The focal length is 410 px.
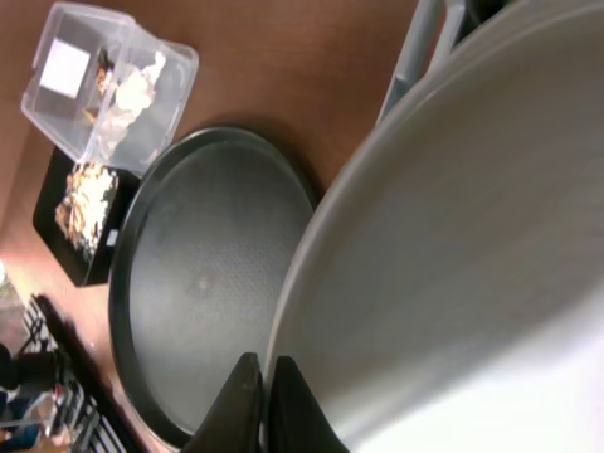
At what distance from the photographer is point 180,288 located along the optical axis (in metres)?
0.486

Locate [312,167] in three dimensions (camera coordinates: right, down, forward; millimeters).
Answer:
(9, -57, 398)

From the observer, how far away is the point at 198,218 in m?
0.485

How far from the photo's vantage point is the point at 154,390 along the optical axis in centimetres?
48.8

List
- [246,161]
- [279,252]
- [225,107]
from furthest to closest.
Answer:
[225,107] → [246,161] → [279,252]

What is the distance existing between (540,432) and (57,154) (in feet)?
2.609

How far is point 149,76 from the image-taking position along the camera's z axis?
1.605ft

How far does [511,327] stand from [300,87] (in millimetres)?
344

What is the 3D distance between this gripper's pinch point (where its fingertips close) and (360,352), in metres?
0.049

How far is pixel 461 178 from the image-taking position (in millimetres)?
120

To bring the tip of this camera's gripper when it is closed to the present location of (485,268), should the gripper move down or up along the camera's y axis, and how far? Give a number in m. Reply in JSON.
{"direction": "up", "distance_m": 0.022}

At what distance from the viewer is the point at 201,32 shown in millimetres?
546

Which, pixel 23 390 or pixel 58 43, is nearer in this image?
pixel 23 390

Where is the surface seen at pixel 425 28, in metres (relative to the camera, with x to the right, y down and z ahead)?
(0.070, -0.113, 0.239)

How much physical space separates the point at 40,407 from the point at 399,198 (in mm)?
666

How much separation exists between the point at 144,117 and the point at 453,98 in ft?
1.582

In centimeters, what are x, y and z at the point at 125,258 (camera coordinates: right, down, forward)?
(-25.1, 4.5, 55.8)

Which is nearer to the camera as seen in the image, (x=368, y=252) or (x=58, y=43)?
(x=368, y=252)

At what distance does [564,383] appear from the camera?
14.3 cm

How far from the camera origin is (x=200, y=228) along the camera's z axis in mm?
480

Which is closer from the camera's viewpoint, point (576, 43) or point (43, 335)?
point (576, 43)

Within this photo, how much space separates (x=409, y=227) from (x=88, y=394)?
584 millimetres

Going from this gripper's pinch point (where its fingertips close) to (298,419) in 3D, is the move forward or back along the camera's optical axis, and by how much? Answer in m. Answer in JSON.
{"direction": "back", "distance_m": 0.031}

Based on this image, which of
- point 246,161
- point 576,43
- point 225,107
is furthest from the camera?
point 225,107

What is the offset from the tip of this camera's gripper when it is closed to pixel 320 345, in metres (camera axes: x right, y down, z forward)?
(0.014, 0.002, 0.034)

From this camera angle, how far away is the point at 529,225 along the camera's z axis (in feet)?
0.417

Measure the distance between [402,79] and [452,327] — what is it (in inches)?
6.15
